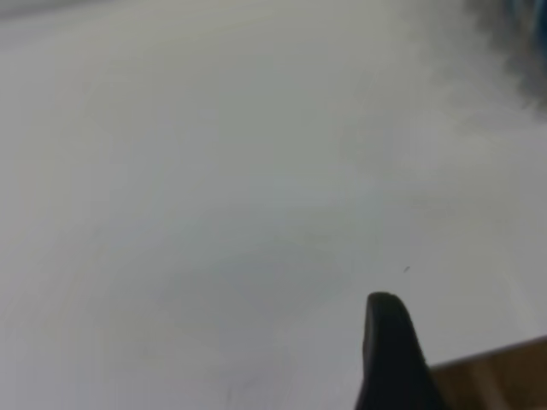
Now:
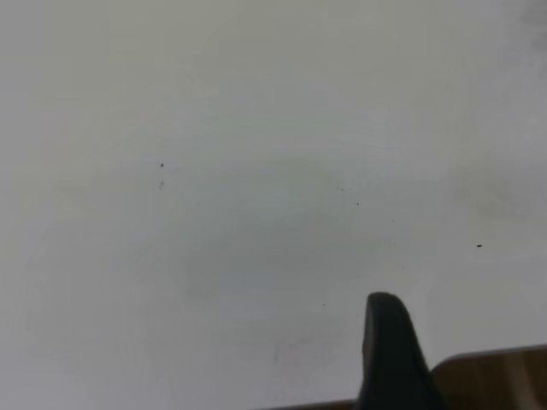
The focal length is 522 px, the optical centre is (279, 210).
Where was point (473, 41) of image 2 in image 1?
[384, 78]
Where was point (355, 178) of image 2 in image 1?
[288, 216]
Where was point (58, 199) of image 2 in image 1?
out of view
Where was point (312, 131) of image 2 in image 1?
[244, 176]
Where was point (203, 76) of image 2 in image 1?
[134, 133]
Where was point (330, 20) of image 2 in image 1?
[251, 69]
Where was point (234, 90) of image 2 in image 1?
[165, 144]
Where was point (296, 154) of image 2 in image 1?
[230, 198]
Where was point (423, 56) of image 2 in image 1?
[340, 96]
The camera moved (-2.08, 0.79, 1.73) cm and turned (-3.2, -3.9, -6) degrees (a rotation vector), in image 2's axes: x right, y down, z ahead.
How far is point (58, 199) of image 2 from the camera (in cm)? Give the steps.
Same point in image 1: out of view, so can't triangulate
Depth by eye ≈ 38.6 cm
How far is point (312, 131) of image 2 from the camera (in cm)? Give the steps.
Same point in image 1: (244, 176)
Lens distortion: small
Corrected for the turn = (244, 176) rotated by (3.2, 3.9, 6) degrees = (285, 145)
Parallax in x = 285 − 312 = -27 px
Pixels from centre = 285 − 279 = 6 px
Depth = (focal length × move right − pixels from centre × move ahead) / parallax = (522 × (-2.08) − 6 × 1.73) / (-27) = (-1085.76 − 10.38) / (-27) = -1096.14 / (-27) = 40.6 cm
